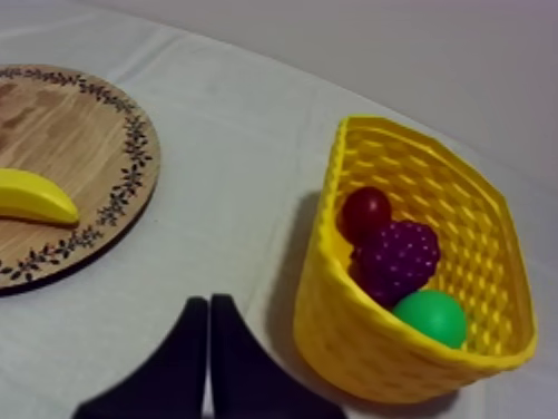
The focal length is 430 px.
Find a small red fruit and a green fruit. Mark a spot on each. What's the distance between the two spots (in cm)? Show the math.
Small red fruit: pixel (365, 212), depth: about 35.9 cm
Green fruit: pixel (433, 314), depth: about 27.2 cm
Offset across the image: about 7.6 cm
Depth offset = 35.9 - 27.2 = 8.7 cm
Total distance = sqrt(offset across the image^2 + depth offset^2) = sqrt(7.6^2 + 8.7^2) = 11.6 cm
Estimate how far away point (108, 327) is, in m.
0.275
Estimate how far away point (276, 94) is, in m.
0.538
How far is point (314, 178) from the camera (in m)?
0.436
